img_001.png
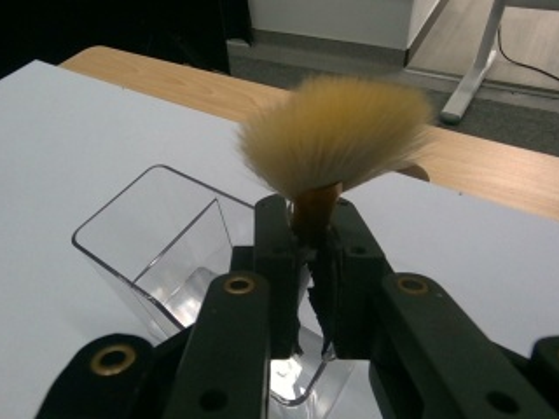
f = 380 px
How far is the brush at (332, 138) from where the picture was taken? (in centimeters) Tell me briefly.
It's about 7.8 centimetres away.

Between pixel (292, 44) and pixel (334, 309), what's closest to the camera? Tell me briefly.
I'd say pixel (334, 309).

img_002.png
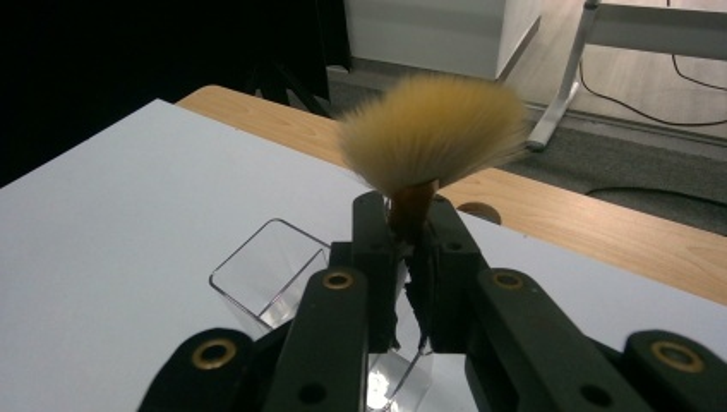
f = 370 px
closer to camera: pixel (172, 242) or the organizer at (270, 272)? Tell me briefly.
The organizer at (270, 272) is closer.

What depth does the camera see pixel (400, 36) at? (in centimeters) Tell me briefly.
174.1 centimetres.

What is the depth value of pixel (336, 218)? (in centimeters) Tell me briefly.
Pixel (336, 218) sits about 38.8 centimetres away.

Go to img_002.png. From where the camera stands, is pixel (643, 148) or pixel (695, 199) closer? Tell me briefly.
It looks like pixel (695, 199) is nearer.

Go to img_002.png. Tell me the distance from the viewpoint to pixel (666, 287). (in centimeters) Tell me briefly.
I'd say 29.6 centimetres.

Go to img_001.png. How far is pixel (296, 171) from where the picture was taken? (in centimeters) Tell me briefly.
8.1 centimetres from the camera.

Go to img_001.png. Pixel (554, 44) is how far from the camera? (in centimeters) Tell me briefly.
162.4 centimetres from the camera.

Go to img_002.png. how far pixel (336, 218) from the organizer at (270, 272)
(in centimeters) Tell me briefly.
It comes to 13.2 centimetres.

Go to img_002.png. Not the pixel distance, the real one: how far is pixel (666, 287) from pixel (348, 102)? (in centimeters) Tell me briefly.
It's about 163.8 centimetres.

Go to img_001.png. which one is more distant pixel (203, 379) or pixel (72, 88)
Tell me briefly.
pixel (72, 88)

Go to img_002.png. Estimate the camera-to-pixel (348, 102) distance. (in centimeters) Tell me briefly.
Roughly 180.2 centimetres.

